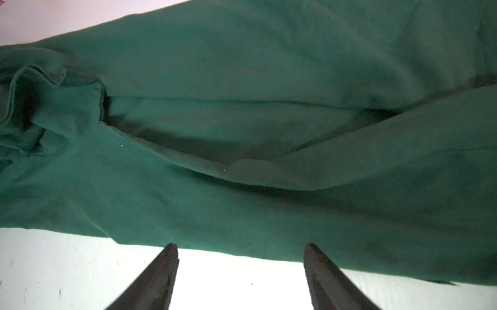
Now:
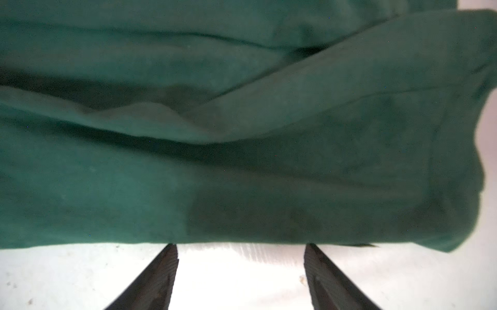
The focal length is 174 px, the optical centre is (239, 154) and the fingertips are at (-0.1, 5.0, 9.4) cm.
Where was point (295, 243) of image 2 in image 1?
[371, 272]
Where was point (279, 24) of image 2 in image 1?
[349, 92]
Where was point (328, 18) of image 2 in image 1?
[395, 90]
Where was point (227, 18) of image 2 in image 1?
[307, 90]
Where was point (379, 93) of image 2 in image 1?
[448, 150]
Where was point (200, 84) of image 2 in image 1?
[284, 138]
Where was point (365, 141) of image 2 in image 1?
[439, 188]
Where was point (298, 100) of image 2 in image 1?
[373, 160]
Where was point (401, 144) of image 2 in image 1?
[478, 192]
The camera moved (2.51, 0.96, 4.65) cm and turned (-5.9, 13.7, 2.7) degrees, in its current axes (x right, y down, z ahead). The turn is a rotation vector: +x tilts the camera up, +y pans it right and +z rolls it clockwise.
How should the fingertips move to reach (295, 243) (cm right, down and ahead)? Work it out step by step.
Match in image 1: (371, 272)
Lens distortion: small, but non-square pixels can throw off triangulation
Estimated depth: about 11.2 cm
Right of the camera: about 3.6 cm
Down from the camera: about 5.4 cm
From the fingertips = (right, down, depth) - fingertips = (3.6, 5.4, 11.2) - (-0.1, 5.0, 9.4) = (3.7, 0.4, 1.8) cm
Between the fingers? maybe
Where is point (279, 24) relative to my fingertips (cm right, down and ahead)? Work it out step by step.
Match in image 1: (349, 92)
Lens distortion: small
Without the rotation = (349, 92) rotated by (5.9, -13.7, -2.7) degrees = (298, 75)
Parallax in y = 75 - 24 = 51 px
Pixels from centre = 75 - 154 = -79 px
Depth = (focal length * move down - pixels from centre * move ahead) / parallax = (174 * 0.96 - (-79) * 4.65) / 51 = (167.04 - (-367.35)) / 51 = 534.39 / 51 = 10.5 cm
Right of the camera: about 2.5 cm
Down from the camera: about -7.4 cm
From the fingertips = (right, down, depth) - fingertips = (2.5, -7.4, 10.5) - (-0.1, 5.0, 9.4) = (2.6, -12.4, 1.1) cm
Between the fingers? no
